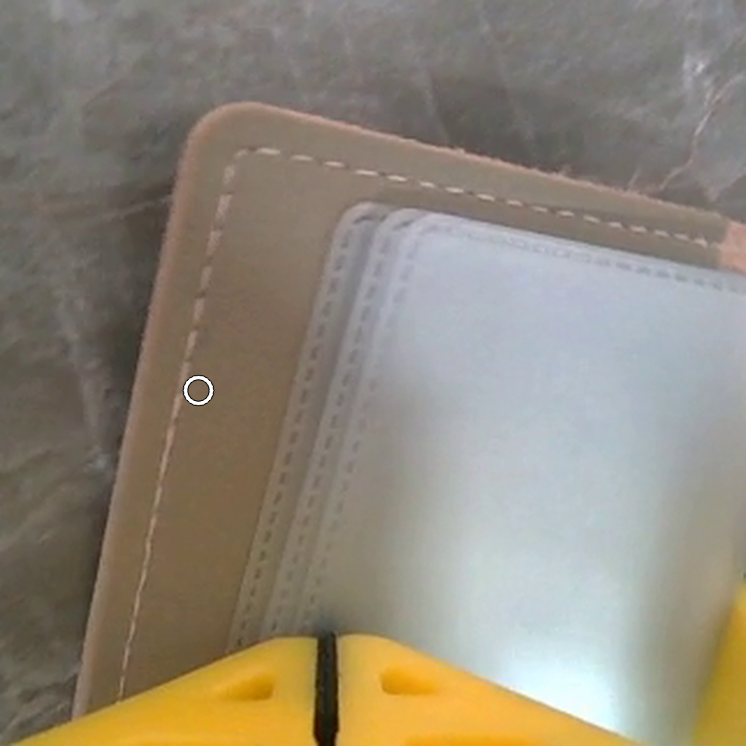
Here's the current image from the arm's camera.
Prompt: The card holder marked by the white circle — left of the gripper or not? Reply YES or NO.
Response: YES

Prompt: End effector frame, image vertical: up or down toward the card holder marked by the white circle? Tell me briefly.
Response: Nudge it up.

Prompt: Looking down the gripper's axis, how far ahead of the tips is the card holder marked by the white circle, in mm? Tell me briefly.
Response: 6 millimeters in the pointing direction.

